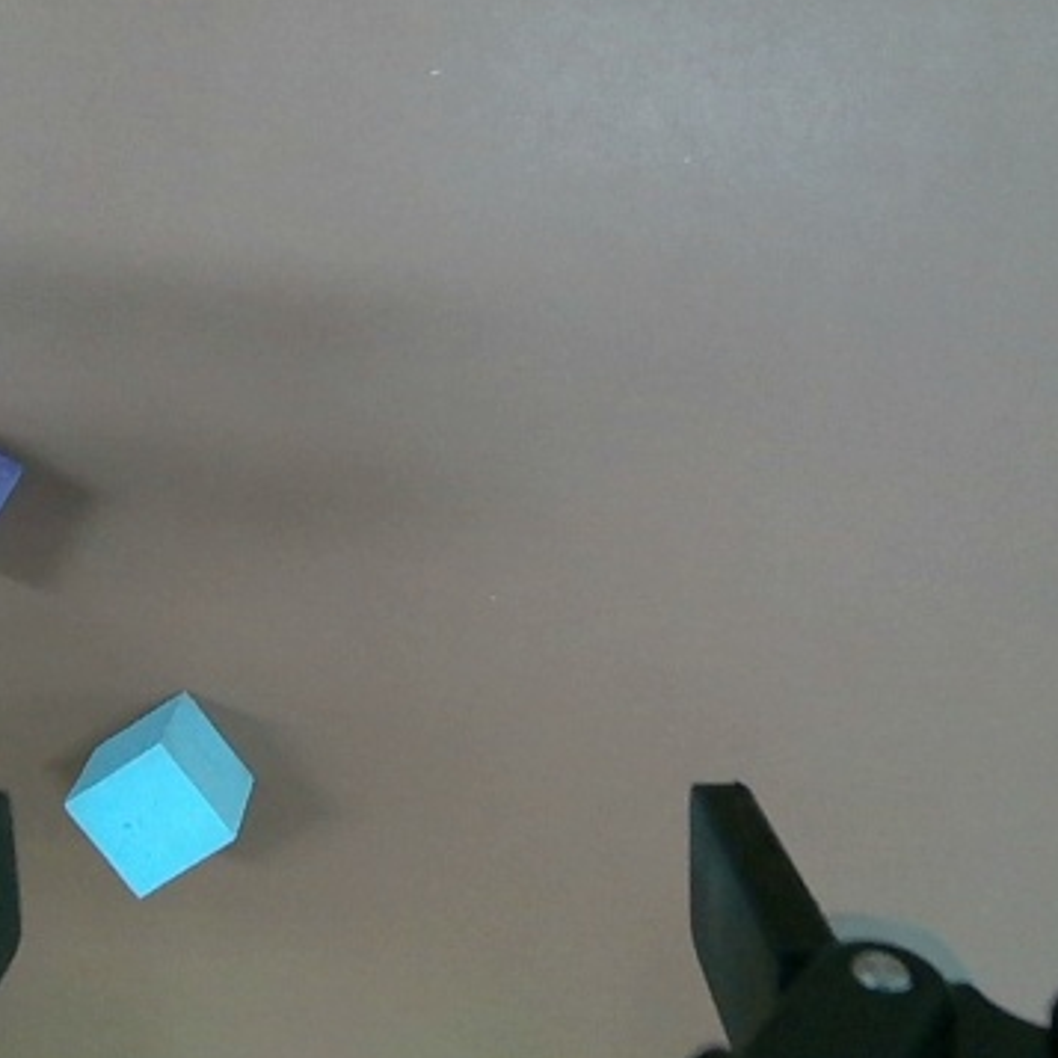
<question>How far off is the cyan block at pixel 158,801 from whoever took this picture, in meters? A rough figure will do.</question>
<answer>0.54 meters</answer>
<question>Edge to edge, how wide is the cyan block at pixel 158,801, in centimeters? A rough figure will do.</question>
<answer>8 centimeters</answer>
